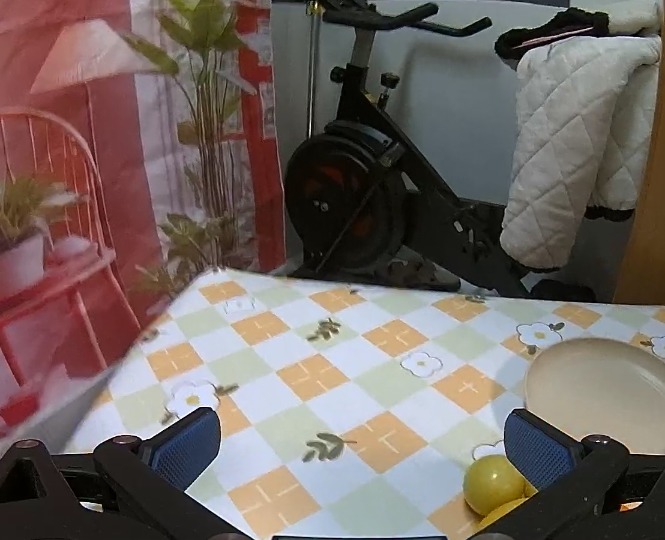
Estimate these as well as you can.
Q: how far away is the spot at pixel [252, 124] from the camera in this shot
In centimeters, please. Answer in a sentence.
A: In this image, the depth of the spot at pixel [252, 124] is roughly 107.2 cm.
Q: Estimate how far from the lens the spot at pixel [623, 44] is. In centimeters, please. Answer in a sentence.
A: From the lens, the spot at pixel [623, 44] is about 67.5 cm away.
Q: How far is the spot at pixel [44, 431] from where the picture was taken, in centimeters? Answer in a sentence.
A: The spot at pixel [44, 431] lies at roughly 78.6 cm from the camera.
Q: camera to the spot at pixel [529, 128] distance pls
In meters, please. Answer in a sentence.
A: From the lens, the spot at pixel [529, 128] is about 0.842 m away.
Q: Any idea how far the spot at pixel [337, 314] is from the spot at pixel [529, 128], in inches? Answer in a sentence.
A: A straight line from the spot at pixel [337, 314] to the spot at pixel [529, 128] would be 24.0 in long.
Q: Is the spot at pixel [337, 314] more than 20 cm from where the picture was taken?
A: yes
